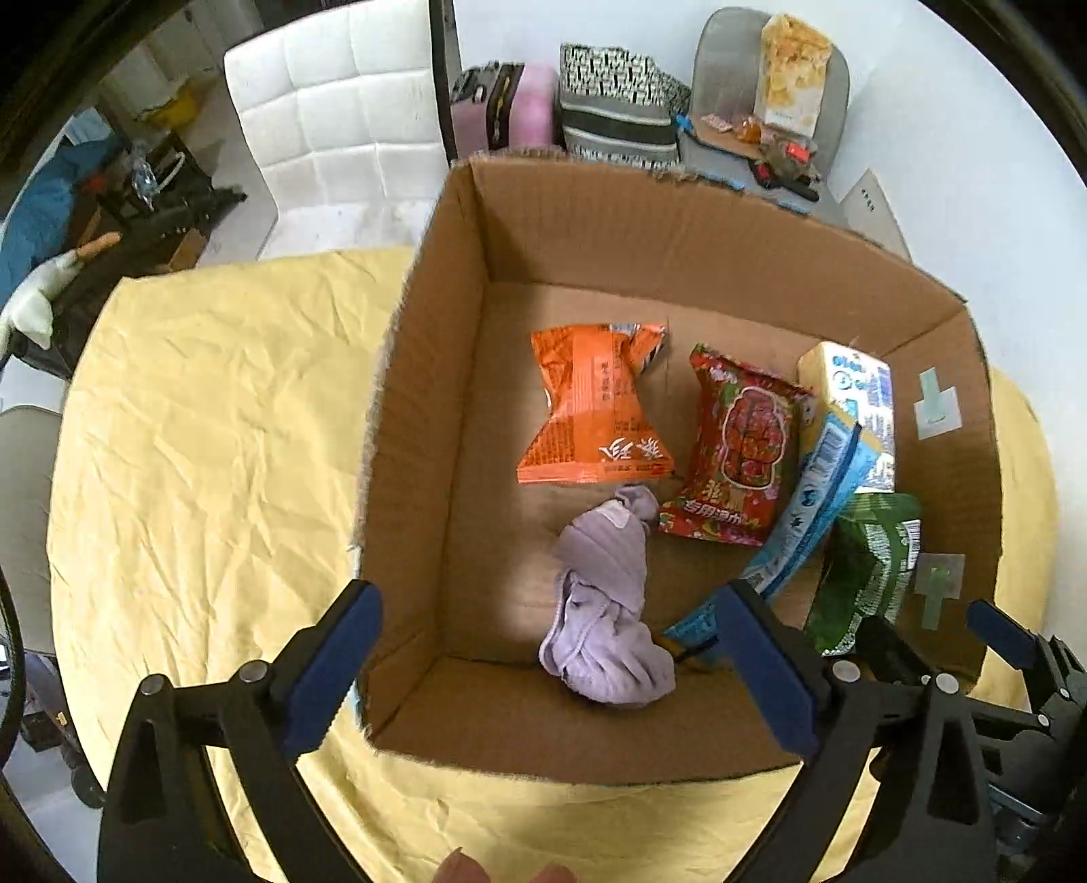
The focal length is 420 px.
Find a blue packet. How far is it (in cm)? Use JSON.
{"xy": [809, 503], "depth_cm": 18.3}
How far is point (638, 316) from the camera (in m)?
0.256
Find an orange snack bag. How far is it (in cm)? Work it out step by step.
Pixel: (590, 408)
Endpoints: (595, 324), (595, 483)
Size in the image = 483 - 324 = 159 px
Actual size ≈ 8.2 cm
Distance from the camera = focal length · actual size / size in the image = 420 · 8.2 / 159 = 21.7 cm
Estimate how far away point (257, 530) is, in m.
0.229
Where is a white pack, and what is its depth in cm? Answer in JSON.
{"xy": [863, 380], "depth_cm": 20.1}
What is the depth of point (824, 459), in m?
0.182
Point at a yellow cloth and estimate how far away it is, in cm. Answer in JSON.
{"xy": [204, 435], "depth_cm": 23.6}
